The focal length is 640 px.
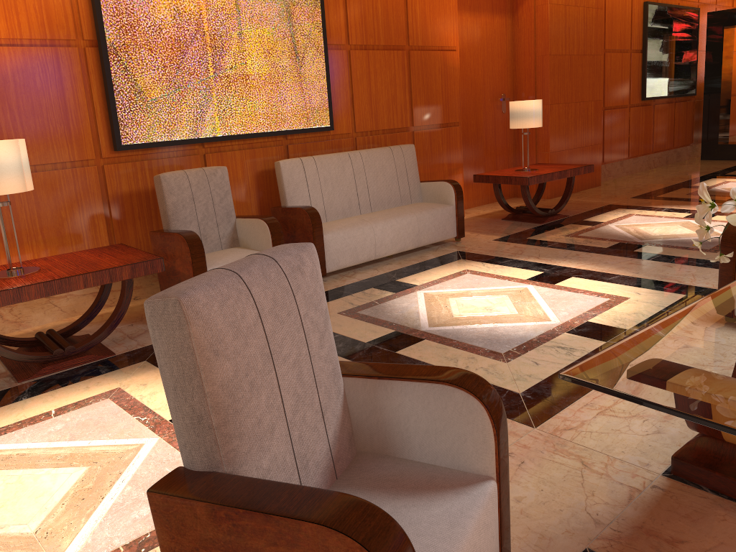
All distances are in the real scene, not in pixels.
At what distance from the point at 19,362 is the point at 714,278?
447 centimetres

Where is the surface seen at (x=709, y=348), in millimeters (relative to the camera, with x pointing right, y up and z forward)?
(1079, -309, 2015)

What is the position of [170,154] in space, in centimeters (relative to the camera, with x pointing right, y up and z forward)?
(-151, 73, 486)

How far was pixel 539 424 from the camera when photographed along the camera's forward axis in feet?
8.53

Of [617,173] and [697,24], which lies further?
[697,24]

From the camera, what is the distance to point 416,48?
21.3 ft

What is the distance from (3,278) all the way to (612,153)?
27.5ft

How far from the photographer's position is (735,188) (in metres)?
2.30

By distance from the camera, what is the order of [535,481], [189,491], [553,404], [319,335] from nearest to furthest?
[189,491], [319,335], [535,481], [553,404]

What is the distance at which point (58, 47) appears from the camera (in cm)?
424

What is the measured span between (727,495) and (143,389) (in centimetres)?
257

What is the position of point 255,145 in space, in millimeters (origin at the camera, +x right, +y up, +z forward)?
(-946, 883, 5358)

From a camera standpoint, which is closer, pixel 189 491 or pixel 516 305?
pixel 189 491

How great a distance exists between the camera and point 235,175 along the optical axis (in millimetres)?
5235

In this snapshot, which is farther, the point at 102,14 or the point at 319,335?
the point at 102,14

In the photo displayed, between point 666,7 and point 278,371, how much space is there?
10.7 metres

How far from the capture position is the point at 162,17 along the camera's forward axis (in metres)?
4.62

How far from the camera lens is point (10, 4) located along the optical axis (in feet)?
13.2

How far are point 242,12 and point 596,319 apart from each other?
3.52 m

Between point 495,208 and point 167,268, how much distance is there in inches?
180

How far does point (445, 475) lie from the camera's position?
164 cm

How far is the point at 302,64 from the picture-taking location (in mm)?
5496

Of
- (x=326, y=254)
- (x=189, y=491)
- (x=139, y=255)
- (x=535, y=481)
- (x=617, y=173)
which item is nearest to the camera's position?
(x=189, y=491)
